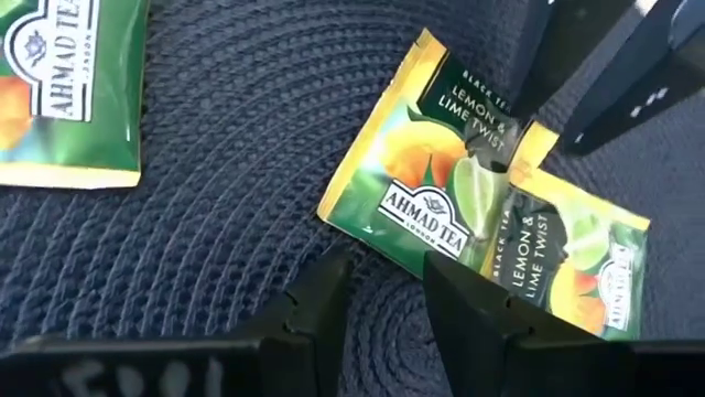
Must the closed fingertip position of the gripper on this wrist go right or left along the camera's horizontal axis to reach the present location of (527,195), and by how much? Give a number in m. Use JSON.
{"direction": "right", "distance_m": 0.051}

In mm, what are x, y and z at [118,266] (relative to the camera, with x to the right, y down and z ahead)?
(-57, 16, 85)

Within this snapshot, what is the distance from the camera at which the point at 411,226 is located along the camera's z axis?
10.7 cm

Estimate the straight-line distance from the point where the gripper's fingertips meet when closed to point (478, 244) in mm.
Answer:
31

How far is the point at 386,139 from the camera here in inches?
4.28

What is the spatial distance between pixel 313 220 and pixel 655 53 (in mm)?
92

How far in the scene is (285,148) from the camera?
10.2 cm

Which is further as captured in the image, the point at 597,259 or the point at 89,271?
the point at 597,259

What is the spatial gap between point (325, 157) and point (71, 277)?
69mm

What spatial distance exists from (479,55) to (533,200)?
2.18 inches

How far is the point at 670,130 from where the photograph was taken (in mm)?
159

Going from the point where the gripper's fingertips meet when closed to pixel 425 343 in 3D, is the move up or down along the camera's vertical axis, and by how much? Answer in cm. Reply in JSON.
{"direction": "down", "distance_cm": 2.4}

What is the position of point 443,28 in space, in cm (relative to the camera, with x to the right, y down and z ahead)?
(3.1, -6.1, 12.5)

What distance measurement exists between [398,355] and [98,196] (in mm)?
90

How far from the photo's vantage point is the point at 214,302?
91mm

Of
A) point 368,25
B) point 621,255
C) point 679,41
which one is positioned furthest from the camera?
point 621,255

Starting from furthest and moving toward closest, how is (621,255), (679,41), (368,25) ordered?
(621,255)
(368,25)
(679,41)

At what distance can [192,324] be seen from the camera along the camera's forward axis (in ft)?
0.29

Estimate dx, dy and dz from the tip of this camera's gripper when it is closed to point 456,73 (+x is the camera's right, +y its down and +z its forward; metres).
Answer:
(0.025, -0.063, 0.013)

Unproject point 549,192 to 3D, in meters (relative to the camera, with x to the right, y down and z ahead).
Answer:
(0.071, -0.003, 0.130)

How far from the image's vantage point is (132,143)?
0.09m

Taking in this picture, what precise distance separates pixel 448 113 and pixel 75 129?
10.4 centimetres

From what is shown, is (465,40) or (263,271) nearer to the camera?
(263,271)

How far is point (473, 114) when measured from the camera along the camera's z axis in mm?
122

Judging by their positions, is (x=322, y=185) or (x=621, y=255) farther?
(x=621, y=255)

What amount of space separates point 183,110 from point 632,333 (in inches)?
6.70

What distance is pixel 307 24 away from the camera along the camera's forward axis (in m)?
0.11
